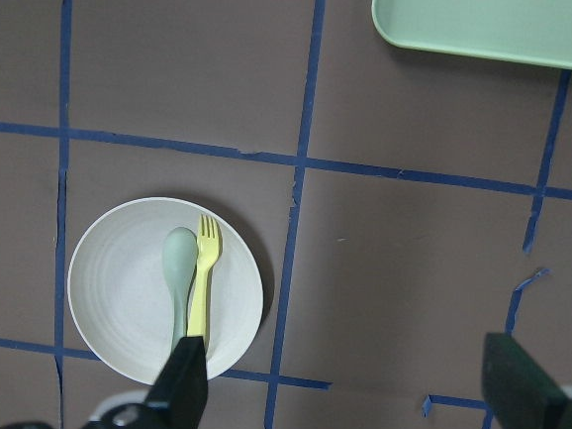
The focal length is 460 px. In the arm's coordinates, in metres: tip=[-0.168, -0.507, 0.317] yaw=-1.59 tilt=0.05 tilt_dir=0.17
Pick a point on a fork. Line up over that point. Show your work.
Fork: pixel (208, 239)
Where the gripper would land: (331, 224)
Offset right in the picture ≈ -0.124 m
Offset up in the picture ≈ -0.012 m
Picture right, in the arm's axes = (cos(yaw), sin(yaw)) = (cos(-1.59), sin(-1.59)) = (-0.019, -1.000)
Picture up, in the arm's axes = (-sin(yaw), cos(yaw)) = (1.000, -0.019)
Move = offset right × picture right + offset up × picture up = -0.124 × (-0.019, -1.000) + (-0.012) × (1.000, -0.019) = (-0.010, 0.124) m
Goal = tip + move = (-0.168, -0.507) + (-0.010, 0.124) = (-0.178, -0.383) m
Distance to move = √((-0.010)² + 0.124²) = 0.124 m
Lined up before moving (within 0.02 m)? 0.124 ≥ 0.02, so no
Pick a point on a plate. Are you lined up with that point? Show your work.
Plate: pixel (120, 303)
Where the gripper would land: (331, 224)
Offset right in the picture ≈ -0.225 m
Offset up in the picture ≈ -0.083 m
Picture right, in the arm's axes = (cos(yaw), sin(yaw)) = (cos(-1.59), sin(-1.59)) = (-0.019, -1.000)
Picture up, in the arm's axes = (-sin(yaw), cos(yaw)) = (1.000, -0.019)
Move = offset right × picture right + offset up × picture up = -0.225 × (-0.019, -1.000) + (-0.083) × (1.000, -0.019) = (-0.079, 0.227) m
Goal = tip + move = (-0.168, -0.507) + (-0.079, 0.227) = (-0.247, -0.280) m
Distance to move = √((-0.079)² + 0.227²) = 0.240 m
Lined up (within 0.02 m)? 0.240 ≥ 0.02, so no
